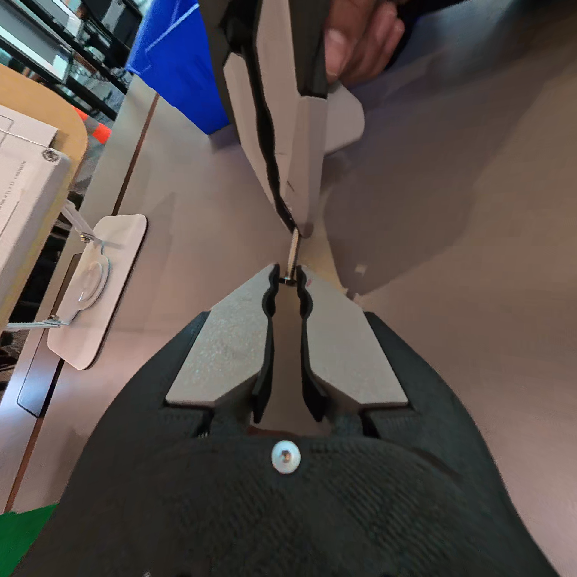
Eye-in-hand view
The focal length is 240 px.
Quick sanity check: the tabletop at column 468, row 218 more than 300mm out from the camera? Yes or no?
no
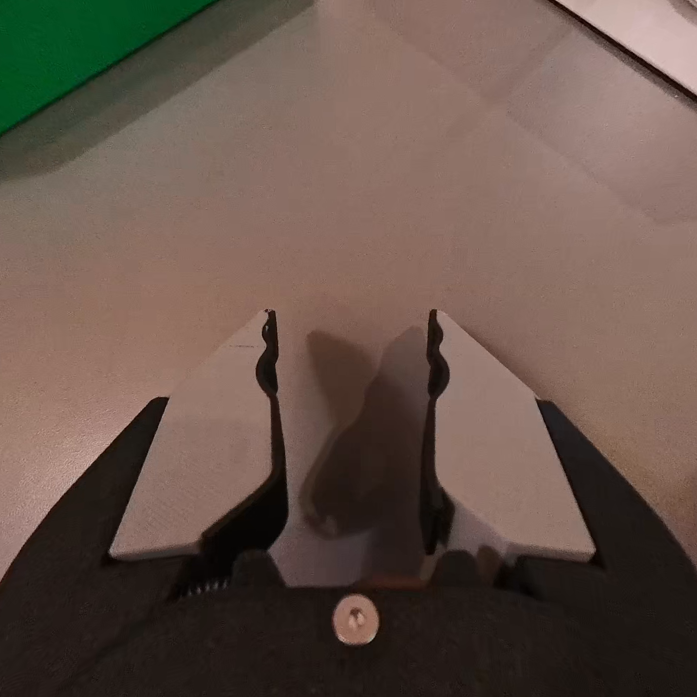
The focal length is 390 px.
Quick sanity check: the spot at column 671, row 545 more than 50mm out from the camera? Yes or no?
yes
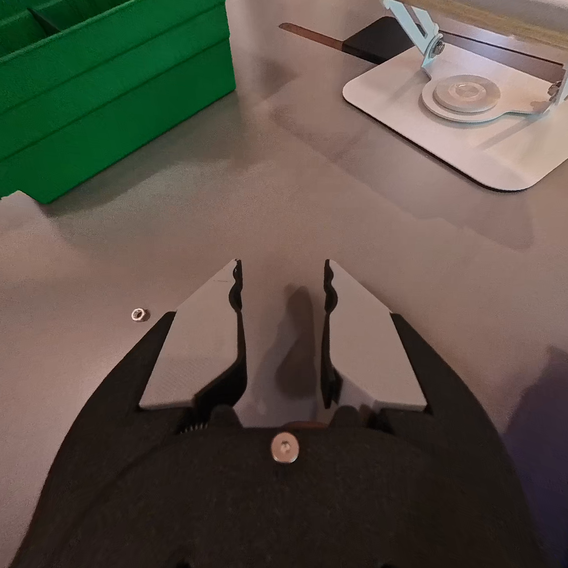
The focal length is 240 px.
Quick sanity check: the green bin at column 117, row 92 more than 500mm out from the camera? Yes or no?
no
